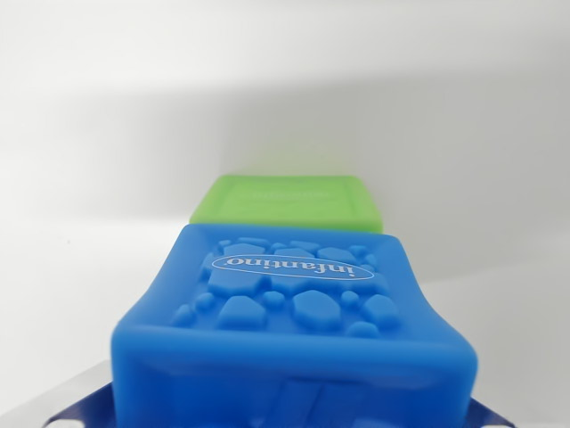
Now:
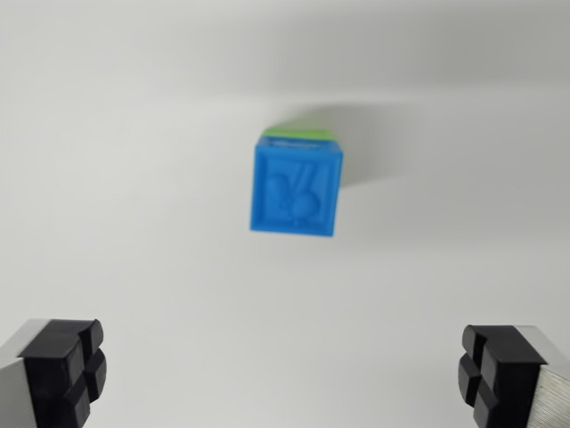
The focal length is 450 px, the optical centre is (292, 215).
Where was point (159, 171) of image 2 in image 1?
[5, 261]
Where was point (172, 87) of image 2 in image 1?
[14, 87]
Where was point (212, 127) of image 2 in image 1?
[109, 173]
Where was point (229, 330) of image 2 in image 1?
out of view
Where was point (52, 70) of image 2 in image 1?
out of view
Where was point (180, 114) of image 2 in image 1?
[37, 145]
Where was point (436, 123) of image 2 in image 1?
out of view
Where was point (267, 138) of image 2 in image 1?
[210, 224]
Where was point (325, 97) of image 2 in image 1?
[352, 108]
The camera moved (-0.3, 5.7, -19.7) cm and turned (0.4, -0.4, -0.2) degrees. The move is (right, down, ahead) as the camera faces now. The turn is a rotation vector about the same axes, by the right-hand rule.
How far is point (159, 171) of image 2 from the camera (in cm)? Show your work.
Match in image 1: (5, 261)
Lens distortion: small
Without the rotation = (5, 261) rotated by (-0.4, 0.4, 0.2) degrees = (9, 263)
Parallax in x = 9 - 159 = -150 px
Pixels from centre = 9 - 292 = -283 px
Depth = (focal length * move right - pixels from centre * move ahead) / parallax = (450 * (-0.3) - (-283) * (-19.7)) / (-150) = (-135 - 5575.1) / (-150) = -5710.1 / (-150) = 38.1 cm
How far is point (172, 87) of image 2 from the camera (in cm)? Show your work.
Match in image 1: (14, 87)
Lens distortion: small
Without the rotation = (14, 87) rotated by (-0.4, 0.4, 0.2) degrees = (19, 90)
Parallax in x = 19 - 172 = -153 px
Pixels from centre = 19 - 292 = -273 px
Depth = (focal length * move right - pixels from centre * move ahead) / parallax = (450 * (-0.3) - (-273) * (-19.7)) / (-153) = (-135 - 5378.1) / (-153) = -5513.1 / (-153) = 36.0 cm
